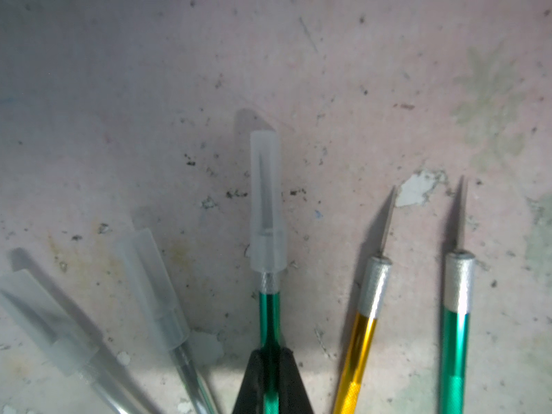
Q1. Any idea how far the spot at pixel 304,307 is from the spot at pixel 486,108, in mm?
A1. roughly 84 millimeters

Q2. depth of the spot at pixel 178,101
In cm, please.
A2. Maybe 7.2 centimeters.

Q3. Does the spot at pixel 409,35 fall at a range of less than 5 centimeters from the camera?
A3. No

